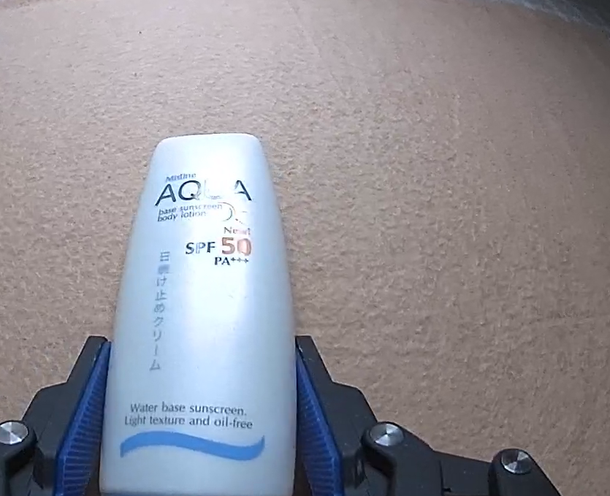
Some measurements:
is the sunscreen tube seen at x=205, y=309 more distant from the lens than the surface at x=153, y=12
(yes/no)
No.
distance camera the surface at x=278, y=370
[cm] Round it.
In camera coordinates, the surface at x=278, y=370 has a depth of 10 cm.
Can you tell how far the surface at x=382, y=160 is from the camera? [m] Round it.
Relative to the camera, the surface at x=382, y=160 sits at a depth of 0.18 m.
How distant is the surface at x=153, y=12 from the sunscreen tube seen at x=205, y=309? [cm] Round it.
The sunscreen tube seen at x=205, y=309 and the surface at x=153, y=12 are 19 cm apart.
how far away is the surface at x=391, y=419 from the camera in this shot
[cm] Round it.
Relative to the camera, the surface at x=391, y=419 sits at a depth of 13 cm.
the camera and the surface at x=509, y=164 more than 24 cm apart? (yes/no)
No.
